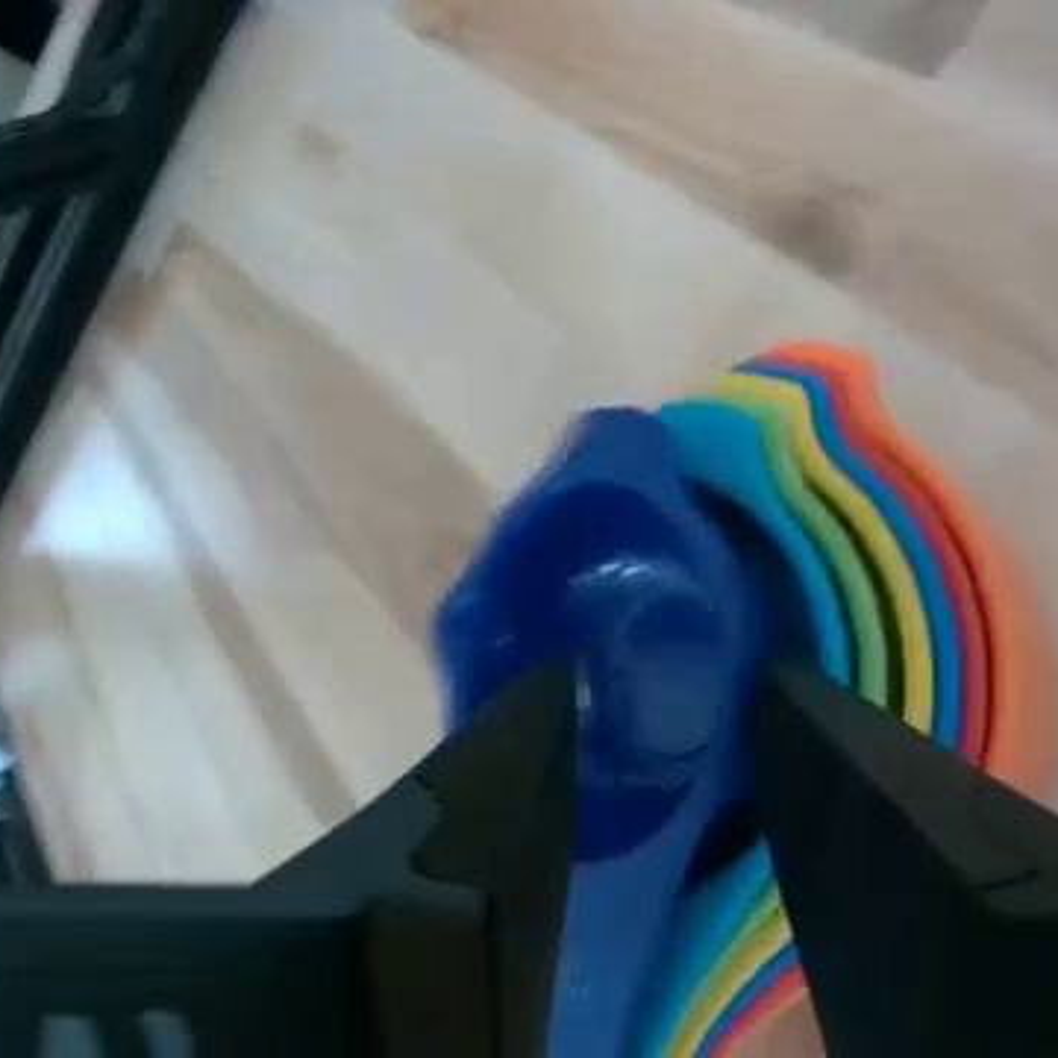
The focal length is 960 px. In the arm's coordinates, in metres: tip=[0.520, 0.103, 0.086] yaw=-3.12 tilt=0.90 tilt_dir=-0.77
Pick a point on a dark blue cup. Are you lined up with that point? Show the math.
Dark blue cup: pixel (621, 636)
Going straight down, the gripper lands at: (951, 725)
Offset right in the picture ≈ -0.021 m
Offset up in the picture ≈ 0.010 m
Picture right, in the arm's axes = (cos(yaw), sin(yaw)) = (cos(-3.12), sin(-3.12)) = (-1.000, -0.022)
Picture up, in the arm's axes = (-sin(yaw), cos(yaw)) = (0.022, -1.000)
Move = offset right × picture right + offset up × picture up = -0.021 × (-1.000, -0.022) + 0.010 × (0.022, -1.000) = (0.021, -0.010) m
Goal = tip + move = (0.520, 0.103) + (0.021, -0.010) = (0.541, 0.093) m
Length of the move = √(0.021² + (-0.010)²) = 0.023 m
Lined up (within 0.02 m)? 0.023 ≥ 0.02, so no
